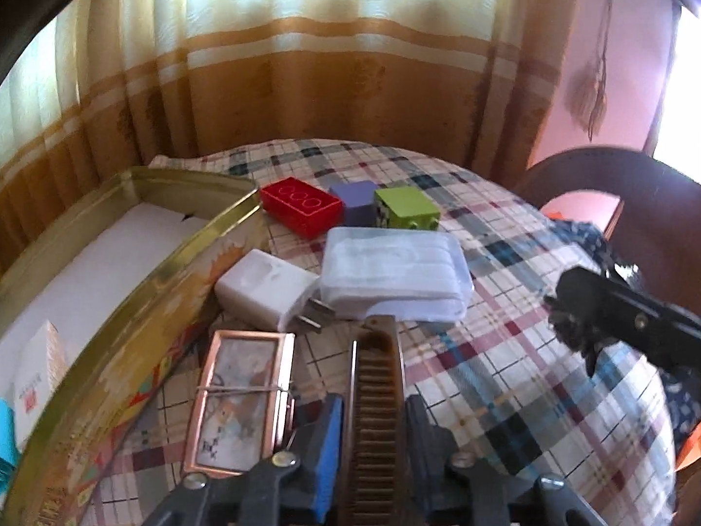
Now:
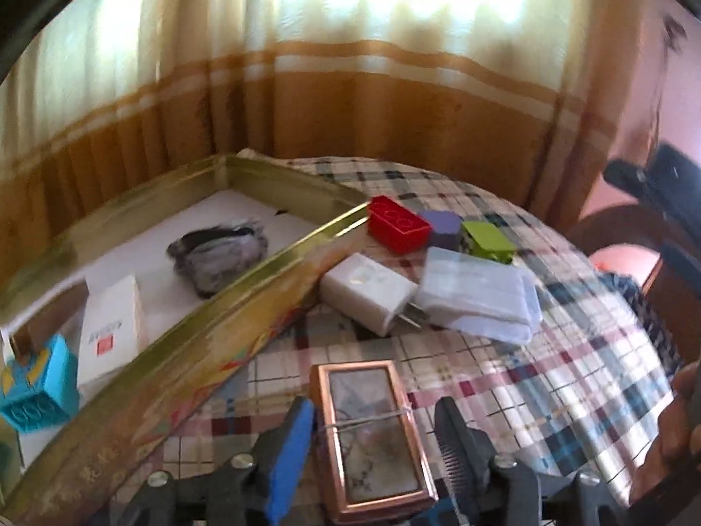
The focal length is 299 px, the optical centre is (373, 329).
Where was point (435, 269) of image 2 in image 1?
[338, 253]
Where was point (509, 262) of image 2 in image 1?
[433, 227]
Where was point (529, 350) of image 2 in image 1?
[465, 326]
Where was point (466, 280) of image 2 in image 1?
[377, 258]
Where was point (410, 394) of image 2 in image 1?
[319, 402]
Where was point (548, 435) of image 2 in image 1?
[490, 428]
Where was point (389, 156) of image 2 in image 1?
[313, 133]
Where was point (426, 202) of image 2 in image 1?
[345, 175]
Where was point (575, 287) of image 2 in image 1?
[522, 243]
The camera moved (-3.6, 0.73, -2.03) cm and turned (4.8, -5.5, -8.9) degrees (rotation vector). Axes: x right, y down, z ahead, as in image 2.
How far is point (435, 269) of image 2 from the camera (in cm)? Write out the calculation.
In image 1: (338, 253)
Lens distortion: small
Corrected for the turn = (338, 253) rotated by (-4.8, 5.5, 8.9) degrees = (377, 277)
Parallax in x = 377 − 435 = -58 px
Pixels from centre = 377 − 373 = 4 px
Depth = (focal length × move right − pixels from centre × move ahead) / parallax = (299 × (-3.6) − 4 × (-2.03)) / (-58) = (-1076.4 − (-8.12)) / (-58) = -1068.28 / (-58) = 18.4 cm
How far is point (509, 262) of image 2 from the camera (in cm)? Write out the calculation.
In image 1: (433, 227)
Lens distortion: too large to triangulate
Estimated depth ≈ 20.0 cm
